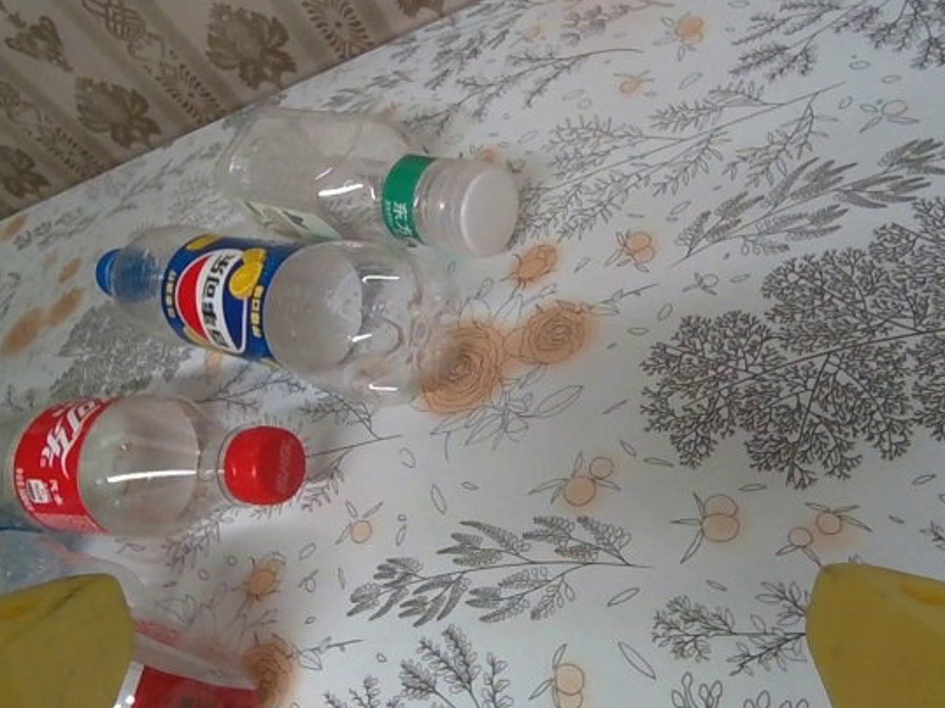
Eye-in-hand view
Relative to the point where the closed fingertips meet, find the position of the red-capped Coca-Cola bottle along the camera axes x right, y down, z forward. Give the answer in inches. -5.4, 0.6, 7.2
